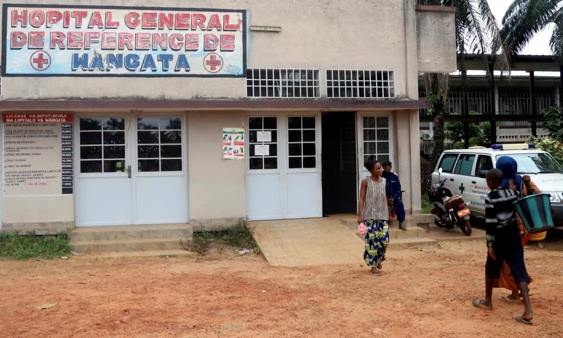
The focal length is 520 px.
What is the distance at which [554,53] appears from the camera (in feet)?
59.2

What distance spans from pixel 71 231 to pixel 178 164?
7.42ft

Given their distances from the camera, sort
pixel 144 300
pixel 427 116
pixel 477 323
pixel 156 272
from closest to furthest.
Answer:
pixel 477 323 < pixel 144 300 < pixel 156 272 < pixel 427 116

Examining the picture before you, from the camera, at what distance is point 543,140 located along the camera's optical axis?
13.3 metres

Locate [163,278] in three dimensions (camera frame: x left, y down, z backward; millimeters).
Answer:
(1661, 1542, -7324)

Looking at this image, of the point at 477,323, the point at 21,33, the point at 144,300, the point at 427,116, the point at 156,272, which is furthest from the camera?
the point at 427,116

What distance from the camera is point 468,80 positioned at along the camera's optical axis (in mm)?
22000

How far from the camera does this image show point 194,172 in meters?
9.78

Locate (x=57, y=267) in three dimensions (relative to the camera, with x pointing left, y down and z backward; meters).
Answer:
(3.50, 1.53, -8.12)

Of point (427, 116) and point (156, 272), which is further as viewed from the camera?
point (427, 116)

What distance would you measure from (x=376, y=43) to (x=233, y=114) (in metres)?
3.25

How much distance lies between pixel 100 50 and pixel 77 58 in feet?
1.39

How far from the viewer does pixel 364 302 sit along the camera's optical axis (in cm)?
601

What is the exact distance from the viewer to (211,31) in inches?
387

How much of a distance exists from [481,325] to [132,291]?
412 cm

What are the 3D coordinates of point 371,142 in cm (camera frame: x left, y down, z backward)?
(-185, -54, -1073)

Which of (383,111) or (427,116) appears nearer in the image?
(383,111)

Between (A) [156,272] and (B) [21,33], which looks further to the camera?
(B) [21,33]

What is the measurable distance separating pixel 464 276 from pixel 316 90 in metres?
4.69

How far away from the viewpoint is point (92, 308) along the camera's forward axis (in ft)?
19.1

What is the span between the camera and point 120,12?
375 inches

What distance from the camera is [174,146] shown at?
9984 millimetres

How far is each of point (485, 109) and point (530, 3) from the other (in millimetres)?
4831
